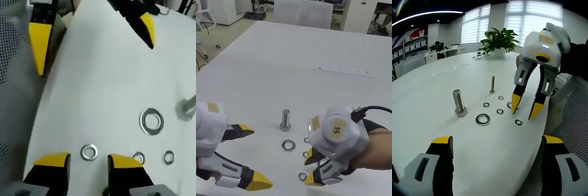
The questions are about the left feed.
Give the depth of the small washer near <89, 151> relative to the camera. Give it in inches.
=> 5.5 inches
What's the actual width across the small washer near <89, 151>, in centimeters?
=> 2.0 centimeters
